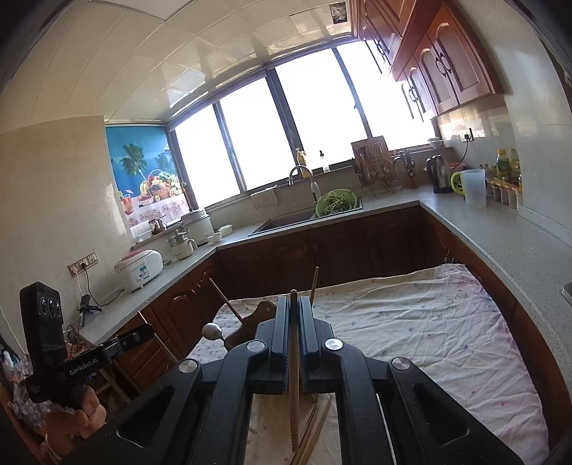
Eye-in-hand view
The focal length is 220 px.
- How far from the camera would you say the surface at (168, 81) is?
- Roughly 4.2 ft.
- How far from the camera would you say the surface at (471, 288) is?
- Roughly 1.3 ft.
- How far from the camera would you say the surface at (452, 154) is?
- Roughly 4.5 ft.
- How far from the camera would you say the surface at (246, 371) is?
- Roughly 0.2 ft.
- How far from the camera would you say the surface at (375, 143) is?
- Roughly 4.6 ft.
